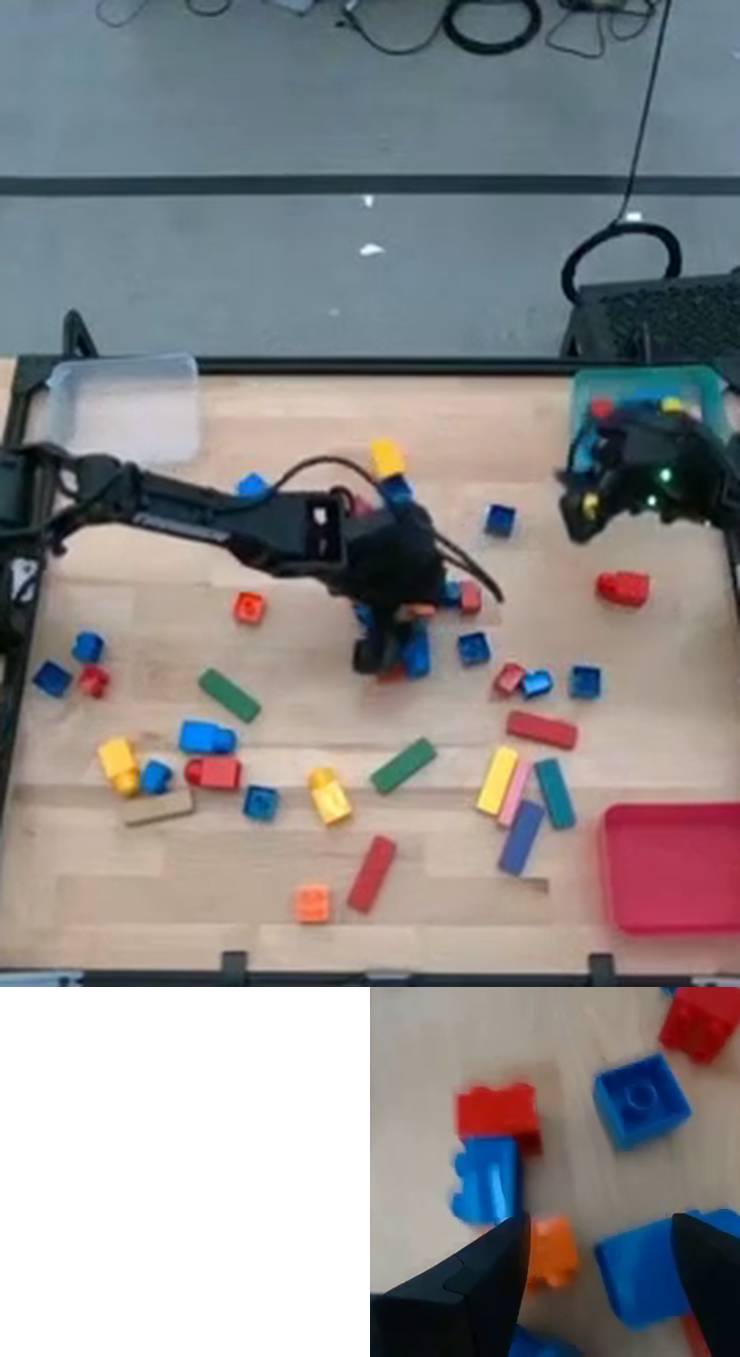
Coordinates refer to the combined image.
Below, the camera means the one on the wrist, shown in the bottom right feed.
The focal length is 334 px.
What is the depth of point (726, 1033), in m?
0.146
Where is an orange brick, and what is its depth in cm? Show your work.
Location: (550, 1248)
Edges: (553, 1216), (553, 1288)
Size in the image = 1288 - 1216 = 72 px
Physical size: about 2.6 cm
Distance from the camera = focal length * physical size / size in the image = 334 * 2.6 / 72 = 12.1 cm
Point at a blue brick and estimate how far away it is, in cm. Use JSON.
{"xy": [650, 1266], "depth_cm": 11.6}
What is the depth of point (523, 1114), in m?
0.128
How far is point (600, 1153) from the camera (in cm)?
15.7
